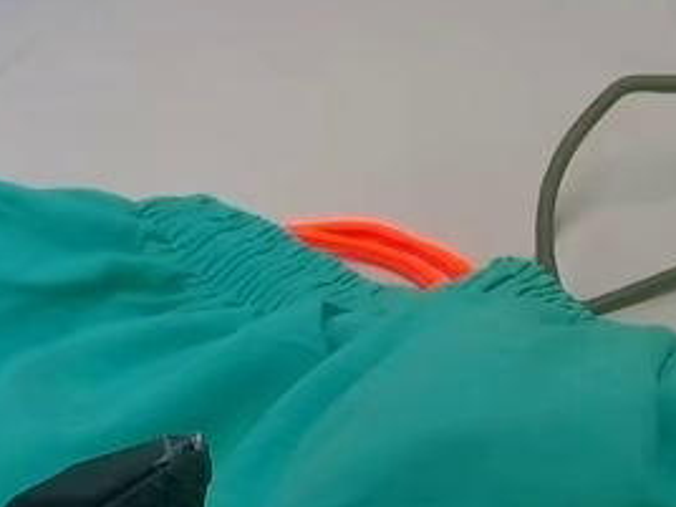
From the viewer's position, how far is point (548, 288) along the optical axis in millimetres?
189

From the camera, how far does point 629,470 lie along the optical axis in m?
0.13

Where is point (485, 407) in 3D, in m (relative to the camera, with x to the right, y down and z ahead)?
(0.022, 0.023, 0.146)

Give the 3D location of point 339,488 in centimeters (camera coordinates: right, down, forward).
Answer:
(0.0, 3.3, 13.8)

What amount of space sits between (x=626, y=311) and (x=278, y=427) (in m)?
0.10

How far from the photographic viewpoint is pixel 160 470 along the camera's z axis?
0.09 m

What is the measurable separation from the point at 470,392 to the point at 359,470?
0.074ft

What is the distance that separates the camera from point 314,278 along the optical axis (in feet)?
0.72

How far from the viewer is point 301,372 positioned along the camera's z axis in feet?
0.62

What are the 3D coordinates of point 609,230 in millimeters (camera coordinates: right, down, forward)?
(70, -6, 255)

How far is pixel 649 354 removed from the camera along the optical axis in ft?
0.50

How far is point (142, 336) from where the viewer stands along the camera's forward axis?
21.7 centimetres

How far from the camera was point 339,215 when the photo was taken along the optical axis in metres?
0.29

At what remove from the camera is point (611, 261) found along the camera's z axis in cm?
24.5
